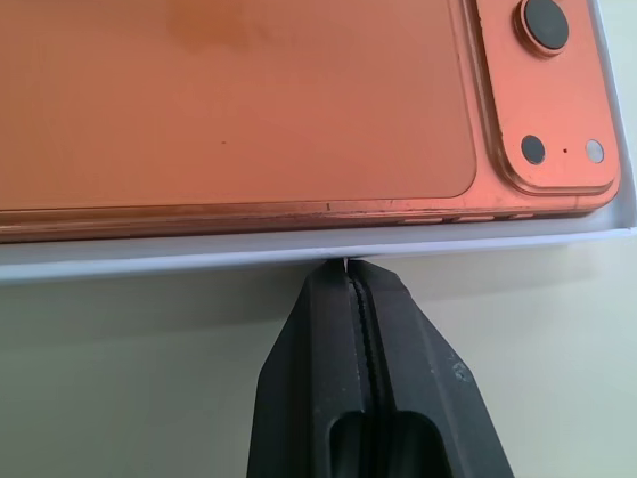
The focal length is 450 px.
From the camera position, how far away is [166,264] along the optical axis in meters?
0.074

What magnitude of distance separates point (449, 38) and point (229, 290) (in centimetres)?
7.5

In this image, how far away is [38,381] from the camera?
0.080 m

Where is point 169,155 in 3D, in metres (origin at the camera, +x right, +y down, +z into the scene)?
(-0.025, -0.014, 0.074)

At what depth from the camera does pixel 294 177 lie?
8.1 centimetres

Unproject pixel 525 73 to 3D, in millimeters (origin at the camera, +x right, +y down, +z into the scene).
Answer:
(49, -39, 107)

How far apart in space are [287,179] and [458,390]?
0.145ft

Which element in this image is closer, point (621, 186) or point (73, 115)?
point (73, 115)

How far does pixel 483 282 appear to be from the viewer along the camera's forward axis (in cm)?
12.3

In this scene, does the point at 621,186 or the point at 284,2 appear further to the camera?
the point at 621,186

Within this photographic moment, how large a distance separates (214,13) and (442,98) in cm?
5.0

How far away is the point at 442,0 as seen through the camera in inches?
4.13

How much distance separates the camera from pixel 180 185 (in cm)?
7.4

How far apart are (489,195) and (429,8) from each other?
0.147ft

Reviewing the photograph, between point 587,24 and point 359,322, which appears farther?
point 587,24

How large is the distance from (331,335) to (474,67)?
0.241ft

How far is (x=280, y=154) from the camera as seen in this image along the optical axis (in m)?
0.081

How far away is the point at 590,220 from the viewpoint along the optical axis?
0.119 m

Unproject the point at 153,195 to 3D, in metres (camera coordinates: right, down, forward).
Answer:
(-0.027, -0.007, 0.072)

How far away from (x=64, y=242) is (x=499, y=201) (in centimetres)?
8.6

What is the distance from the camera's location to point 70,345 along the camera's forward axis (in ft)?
0.272
